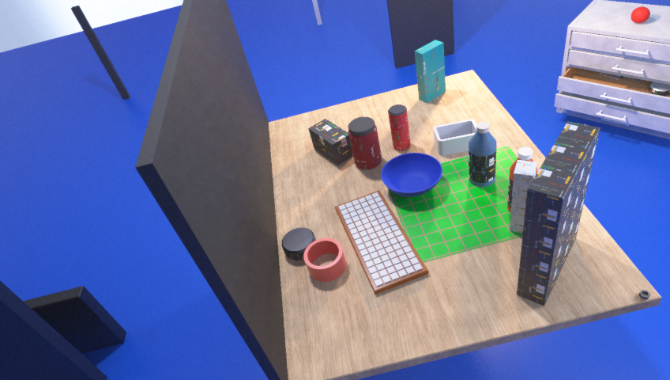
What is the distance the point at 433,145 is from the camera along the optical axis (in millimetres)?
1376

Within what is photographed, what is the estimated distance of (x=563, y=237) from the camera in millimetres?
871

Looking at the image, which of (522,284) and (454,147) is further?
(454,147)

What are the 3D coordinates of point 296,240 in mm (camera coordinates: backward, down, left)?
(-1154, 124, 95)

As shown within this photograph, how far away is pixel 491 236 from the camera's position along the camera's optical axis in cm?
108.7

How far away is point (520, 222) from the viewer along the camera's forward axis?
41.54 inches

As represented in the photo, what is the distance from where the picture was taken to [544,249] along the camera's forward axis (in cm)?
83.2

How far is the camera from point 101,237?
244.2 centimetres

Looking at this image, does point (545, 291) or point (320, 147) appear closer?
point (545, 291)

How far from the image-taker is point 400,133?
133.7 cm

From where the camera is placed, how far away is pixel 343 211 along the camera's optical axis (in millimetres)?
1221

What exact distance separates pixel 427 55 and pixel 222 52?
652mm

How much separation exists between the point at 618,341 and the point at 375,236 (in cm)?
99.0

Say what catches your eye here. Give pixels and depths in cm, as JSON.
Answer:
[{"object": "keyboard", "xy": [380, 242], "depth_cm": 112.2}, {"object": "box", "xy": [331, 141], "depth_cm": 135.4}, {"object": "bottle", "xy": [482, 157], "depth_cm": 114.3}]

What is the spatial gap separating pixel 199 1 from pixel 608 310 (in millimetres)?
1042

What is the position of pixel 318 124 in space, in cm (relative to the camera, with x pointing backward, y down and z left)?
(-143.3, -20.1, 5.2)

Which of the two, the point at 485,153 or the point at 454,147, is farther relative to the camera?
the point at 454,147

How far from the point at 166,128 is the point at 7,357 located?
1.456 m
